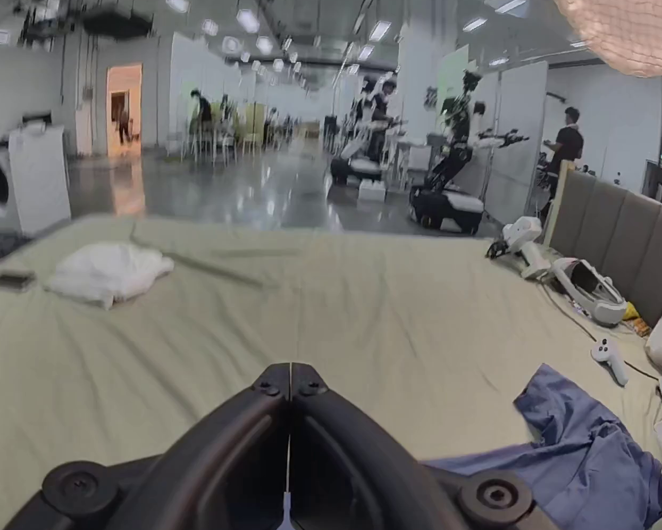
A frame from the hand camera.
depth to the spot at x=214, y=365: 0.419 m
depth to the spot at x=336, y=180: 3.998 m
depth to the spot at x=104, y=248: 0.611 m
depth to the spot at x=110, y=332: 0.426 m
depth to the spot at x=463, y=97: 2.301 m
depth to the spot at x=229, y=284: 0.629 m
